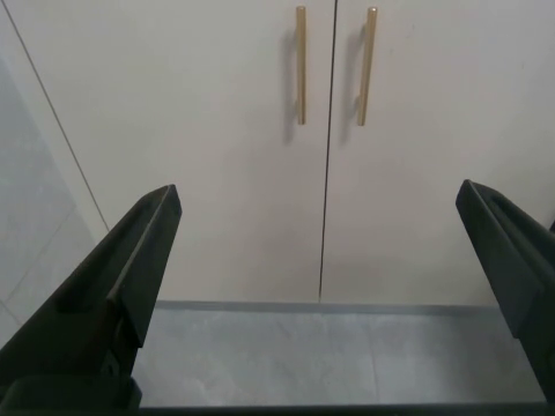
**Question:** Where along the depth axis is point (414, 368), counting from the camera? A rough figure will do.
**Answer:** about 82 centimeters

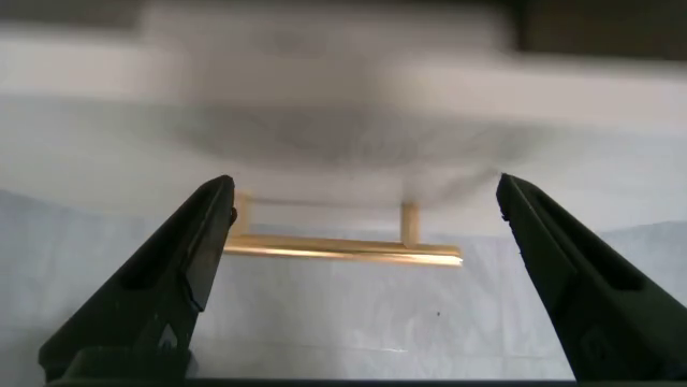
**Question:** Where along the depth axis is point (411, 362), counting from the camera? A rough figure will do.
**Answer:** about 60 centimeters

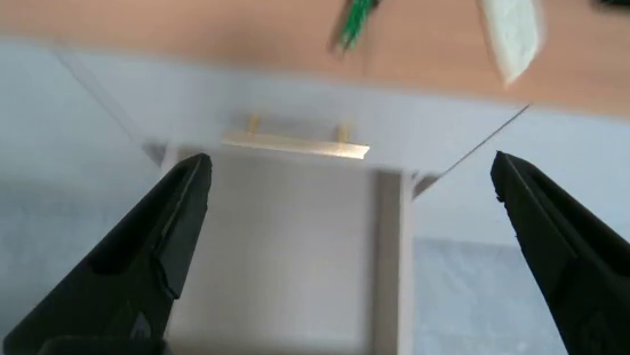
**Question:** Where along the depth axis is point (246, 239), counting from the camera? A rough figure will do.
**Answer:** about 65 centimeters

